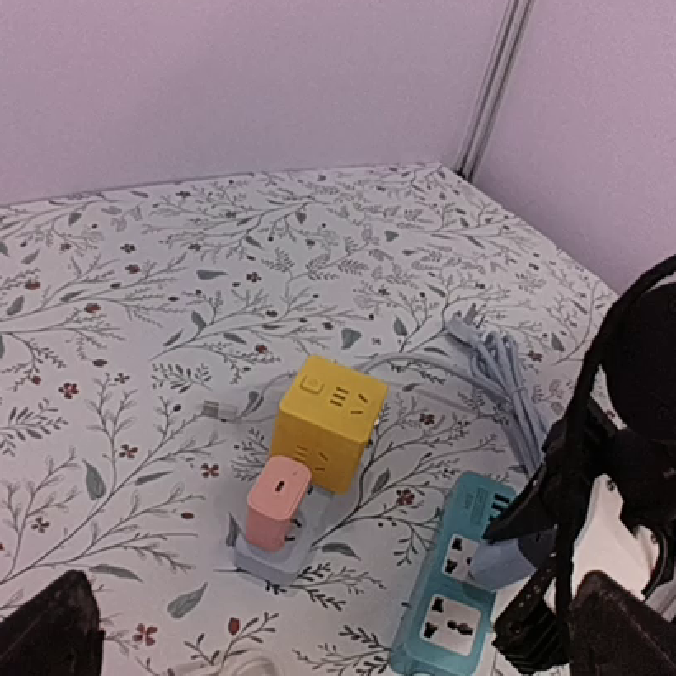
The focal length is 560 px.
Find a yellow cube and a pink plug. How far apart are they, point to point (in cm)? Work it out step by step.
Yellow cube: at (332, 403), depth: about 35.3 cm
Pink plug: at (277, 493), depth: about 31.1 cm
Offset in the image plane: about 5.7 cm
Depth offset = 35.3 - 31.1 = 4.2 cm
Distance = sqrt(offset in the image plane^2 + depth offset^2) = sqrt(5.7^2 + 4.2^2) = 7.1 cm
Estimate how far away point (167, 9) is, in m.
0.56
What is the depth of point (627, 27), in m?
0.69
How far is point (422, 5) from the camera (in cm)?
74.0
